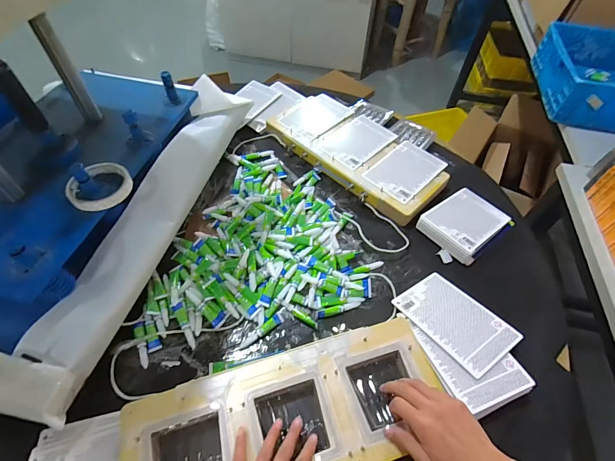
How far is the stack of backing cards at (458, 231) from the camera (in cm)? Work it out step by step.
Endpoints: (420, 216), (474, 260)
True span ~ 14.2 cm
Span in pixels = sqrt((474 - 420)**2 + (260 - 216)**2) = 70 px
Focal length ~ 330 px
Depth = focal length * true span / span in pixels = 330 * 14.2 / 70 = 66.9 cm
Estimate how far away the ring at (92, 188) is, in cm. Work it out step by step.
Endpoints: (65, 187), (133, 187)
True span ~ 10.7 cm
Span in pixels = 133 - 65 = 68 px
Depth = focal length * true span / span in pixels = 330 * 10.7 / 68 = 51.9 cm
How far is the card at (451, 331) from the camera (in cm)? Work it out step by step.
Endpoints: (416, 283), (501, 359)
True span ~ 18.8 cm
Span in pixels = sqrt((501 - 416)**2 + (359 - 283)**2) = 114 px
Depth = focal length * true span / span in pixels = 330 * 18.8 / 114 = 54.4 cm
